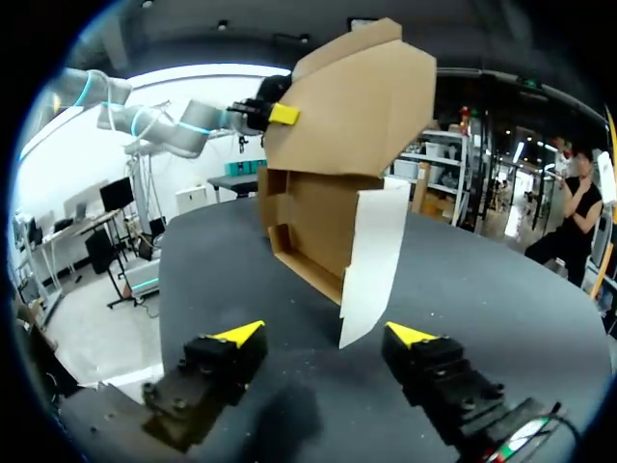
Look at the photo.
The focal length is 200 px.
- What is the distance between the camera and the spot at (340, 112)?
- Its depth is about 157 mm.
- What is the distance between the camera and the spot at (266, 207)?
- Its depth is about 346 mm.
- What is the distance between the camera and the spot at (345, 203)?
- Its depth is about 219 mm.
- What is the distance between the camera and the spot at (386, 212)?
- Its depth is about 135 mm.
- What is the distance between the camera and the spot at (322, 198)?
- Its depth is about 248 mm.
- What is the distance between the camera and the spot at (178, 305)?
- Its depth is about 202 mm.
